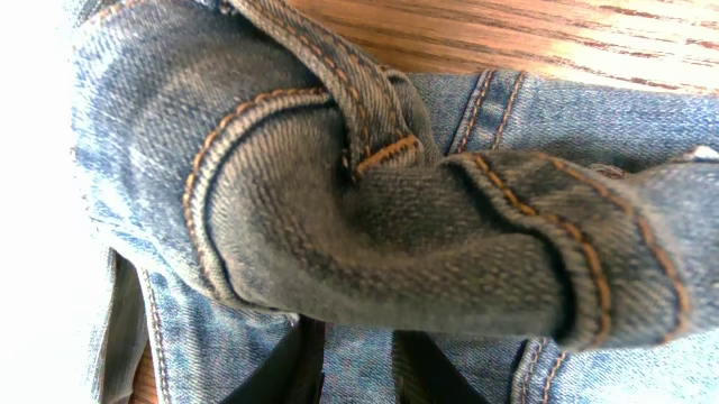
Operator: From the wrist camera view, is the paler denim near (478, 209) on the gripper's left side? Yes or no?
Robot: no
